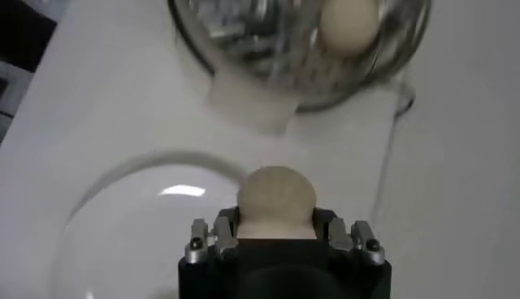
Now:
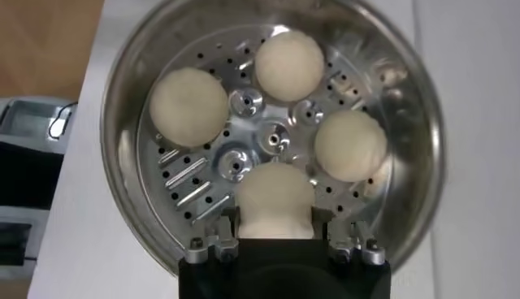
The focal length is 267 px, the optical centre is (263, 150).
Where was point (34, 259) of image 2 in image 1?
[10, 116]
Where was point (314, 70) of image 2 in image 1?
out of view
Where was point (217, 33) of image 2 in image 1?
out of view
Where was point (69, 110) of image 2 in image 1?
out of view
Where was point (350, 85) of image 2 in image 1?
out of view
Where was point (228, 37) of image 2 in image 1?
out of view
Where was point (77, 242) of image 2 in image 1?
[82, 63]
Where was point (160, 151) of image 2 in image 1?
out of view
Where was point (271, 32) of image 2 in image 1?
out of view
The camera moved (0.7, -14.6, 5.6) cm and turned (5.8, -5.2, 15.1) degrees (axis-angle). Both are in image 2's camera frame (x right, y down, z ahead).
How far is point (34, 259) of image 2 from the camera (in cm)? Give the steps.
Match in image 1: (10, 116)
Lens distortion: small
Without the rotation = (10, 116) rotated by (-5.8, 5.2, -15.1) degrees = (55, 204)
Parallax in y = 204 - 259 = -55 px
Pixels from centre = 204 - 150 = 54 px
Depth = (focal length · move down - pixels from centre · move ahead) / parallax = (267 · (-14.6) - 54 · 5.6) / (-55) = (-3898.2 - 302.4) / (-55) = -4200.6 / (-55) = 76.4 cm
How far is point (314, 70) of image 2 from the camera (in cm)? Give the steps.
Match in image 1: out of view, so can't triangulate
Depth by eye ≈ 27.4 cm
